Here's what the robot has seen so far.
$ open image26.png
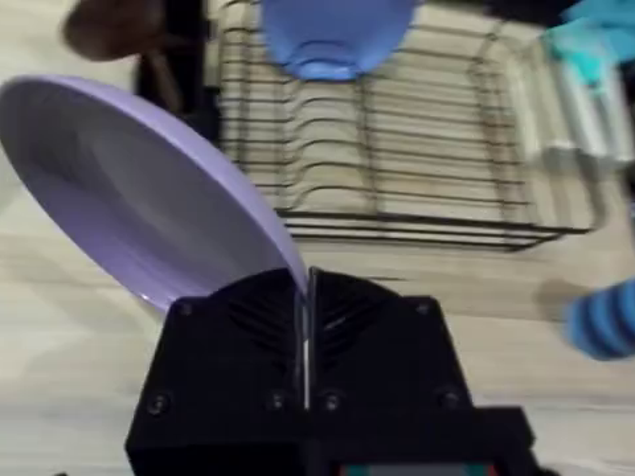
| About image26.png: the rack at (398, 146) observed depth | 57.9 cm |
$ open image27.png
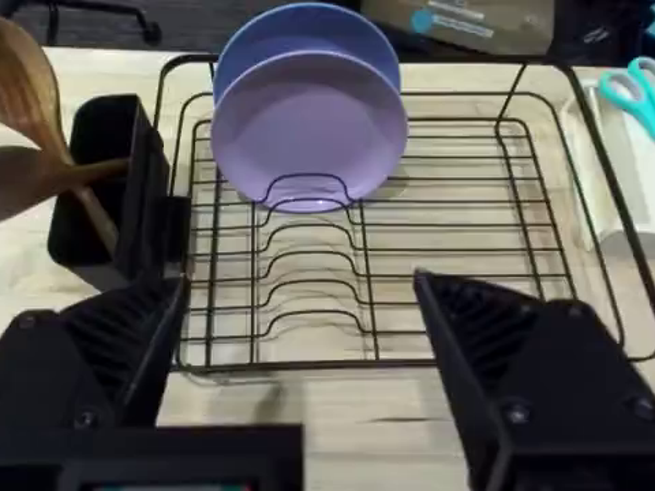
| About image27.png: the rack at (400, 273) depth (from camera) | 48.9 cm |
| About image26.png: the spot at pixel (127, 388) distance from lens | 40.7 cm |
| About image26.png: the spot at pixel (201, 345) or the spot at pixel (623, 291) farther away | the spot at pixel (623, 291) |
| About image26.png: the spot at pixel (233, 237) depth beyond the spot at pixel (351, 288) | 5.9 cm |
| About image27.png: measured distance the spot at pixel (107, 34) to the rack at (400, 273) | 167.2 cm |
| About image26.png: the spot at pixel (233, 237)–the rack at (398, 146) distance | 42.2 cm |
